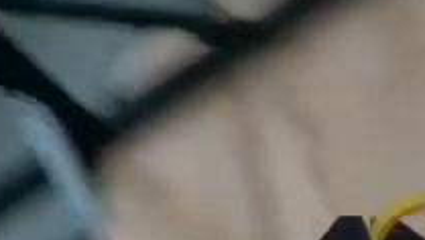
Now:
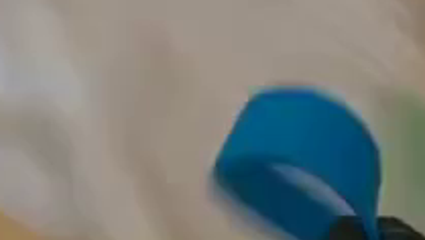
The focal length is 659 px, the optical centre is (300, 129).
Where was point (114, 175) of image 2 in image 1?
out of view
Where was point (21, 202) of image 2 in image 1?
out of view
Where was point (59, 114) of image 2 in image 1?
out of view
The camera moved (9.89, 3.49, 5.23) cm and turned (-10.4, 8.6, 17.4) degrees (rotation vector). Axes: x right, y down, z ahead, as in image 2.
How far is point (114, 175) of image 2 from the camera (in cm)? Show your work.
Match in image 1: out of view, so can't triangulate
Estimated depth: about 35.6 cm
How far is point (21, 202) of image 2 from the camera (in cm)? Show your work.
Match in image 1: out of view, so can't triangulate
Estimated depth: about 39.8 cm
